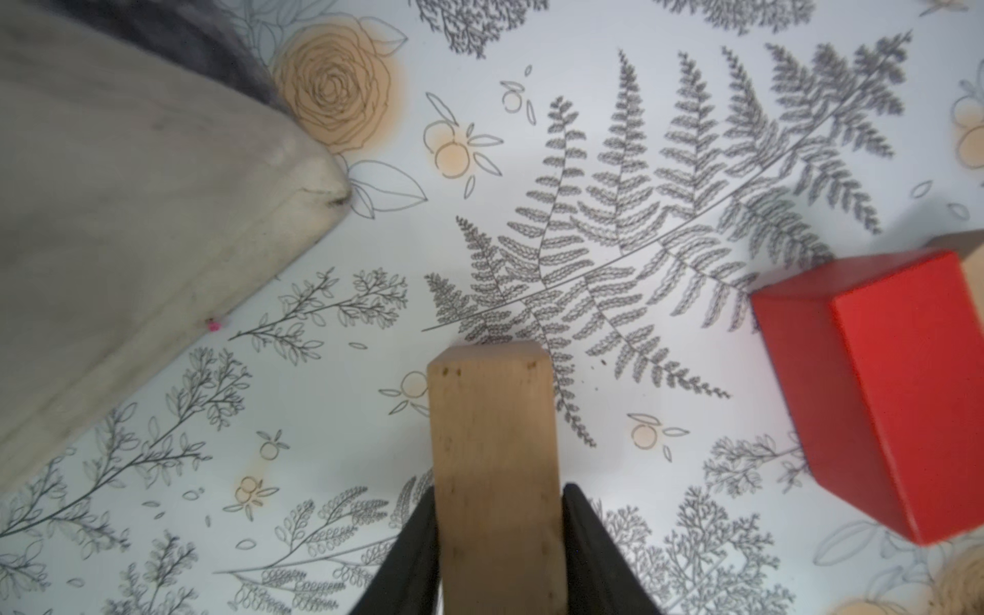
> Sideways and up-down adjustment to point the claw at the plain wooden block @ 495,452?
That's 0.0 inches left and 0.9 inches up.
